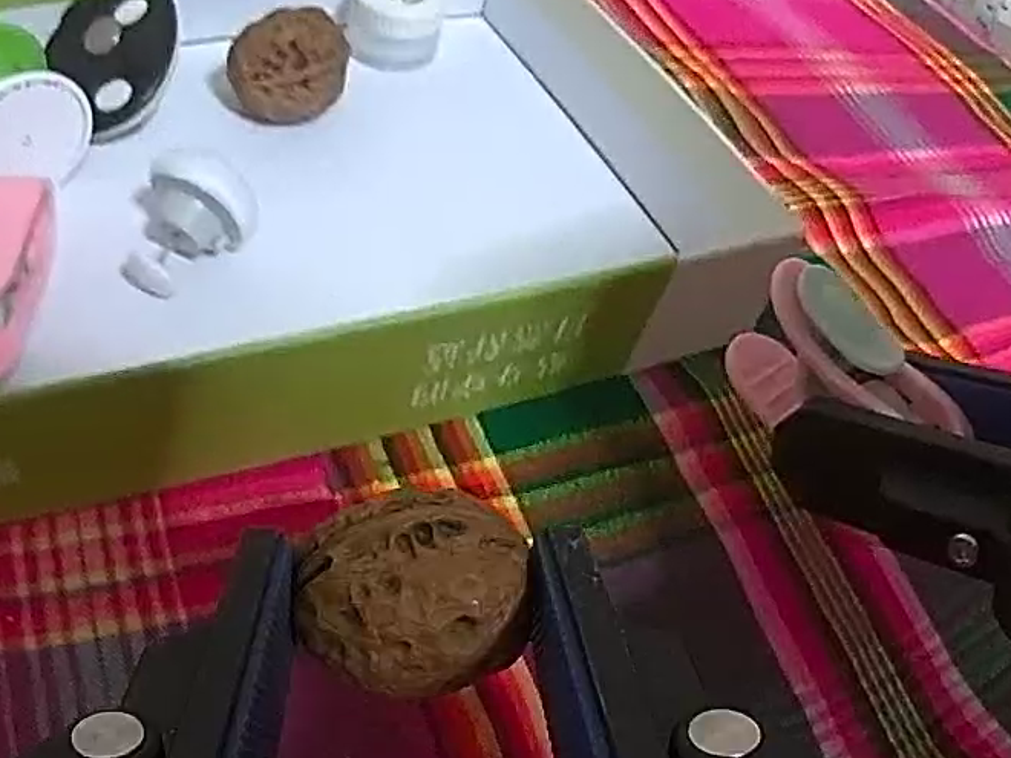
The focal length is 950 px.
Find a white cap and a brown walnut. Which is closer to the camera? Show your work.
White cap: at (397, 25), depth ≈ 25.2 cm
Brown walnut: at (411, 605), depth ≈ 10.4 cm
Comparison: 10.4 < 25.2
Closer to the camera: brown walnut
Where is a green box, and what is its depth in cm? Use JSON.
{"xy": [137, 414], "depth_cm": 14.5}
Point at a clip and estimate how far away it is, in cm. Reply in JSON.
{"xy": [820, 333], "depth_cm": 13.8}
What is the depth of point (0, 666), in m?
0.137
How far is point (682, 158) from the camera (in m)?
0.219
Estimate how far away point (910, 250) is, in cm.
24.8
